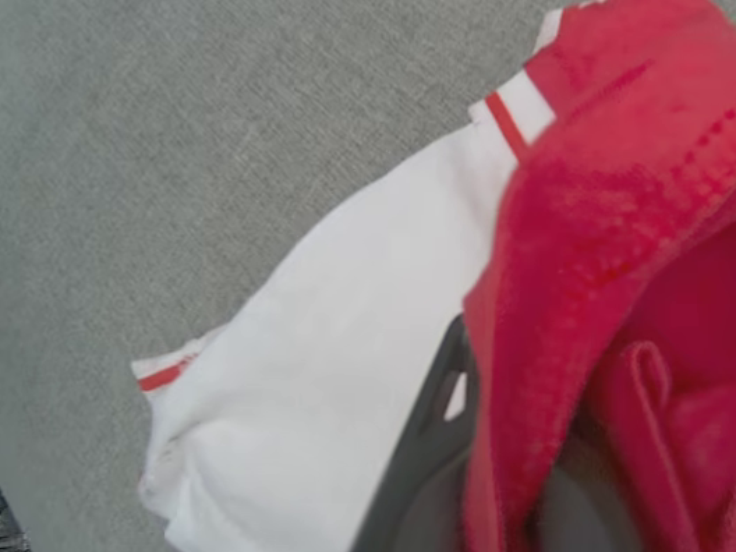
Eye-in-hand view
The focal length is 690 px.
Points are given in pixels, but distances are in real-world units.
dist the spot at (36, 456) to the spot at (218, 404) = 13.2 centimetres
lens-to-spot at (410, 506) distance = 7.1 centimetres
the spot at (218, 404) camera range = 15.3 centimetres
